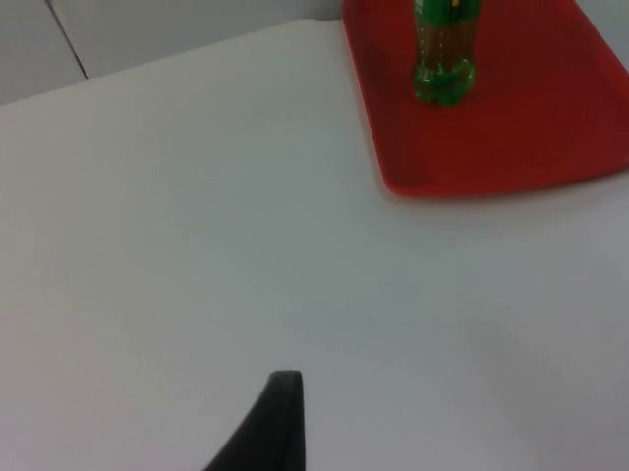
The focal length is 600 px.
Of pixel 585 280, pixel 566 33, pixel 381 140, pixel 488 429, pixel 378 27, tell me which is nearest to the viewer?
pixel 488 429

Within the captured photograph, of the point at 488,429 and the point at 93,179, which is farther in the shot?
the point at 93,179

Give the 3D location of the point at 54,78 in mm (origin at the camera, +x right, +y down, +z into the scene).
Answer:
(-308, -198, 712)

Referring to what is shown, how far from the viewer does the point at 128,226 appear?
567mm

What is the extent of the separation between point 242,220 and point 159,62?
0.297 m

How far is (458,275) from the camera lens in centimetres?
48.7

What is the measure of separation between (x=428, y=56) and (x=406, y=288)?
0.239m

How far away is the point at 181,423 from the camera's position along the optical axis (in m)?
0.436

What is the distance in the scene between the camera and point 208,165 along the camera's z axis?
1.991 ft

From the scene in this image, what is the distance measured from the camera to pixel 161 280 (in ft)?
1.710

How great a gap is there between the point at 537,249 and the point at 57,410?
394 mm

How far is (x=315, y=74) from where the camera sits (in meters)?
0.681

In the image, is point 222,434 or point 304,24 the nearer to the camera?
point 222,434

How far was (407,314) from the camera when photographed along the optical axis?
18.48 inches

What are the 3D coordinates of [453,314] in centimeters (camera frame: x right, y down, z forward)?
(10.4, 5.2, 46.4)

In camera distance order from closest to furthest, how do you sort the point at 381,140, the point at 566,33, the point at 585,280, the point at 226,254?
1. the point at 585,280
2. the point at 226,254
3. the point at 381,140
4. the point at 566,33

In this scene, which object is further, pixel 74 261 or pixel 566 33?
pixel 566 33

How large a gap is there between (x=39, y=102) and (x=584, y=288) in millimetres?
619

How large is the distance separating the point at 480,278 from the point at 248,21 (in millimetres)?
450

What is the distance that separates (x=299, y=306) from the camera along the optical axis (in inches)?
19.14

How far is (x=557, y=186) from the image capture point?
0.532 meters

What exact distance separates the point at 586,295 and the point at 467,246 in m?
0.097

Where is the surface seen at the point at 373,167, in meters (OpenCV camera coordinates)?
(0.053, -0.076, 0.576)
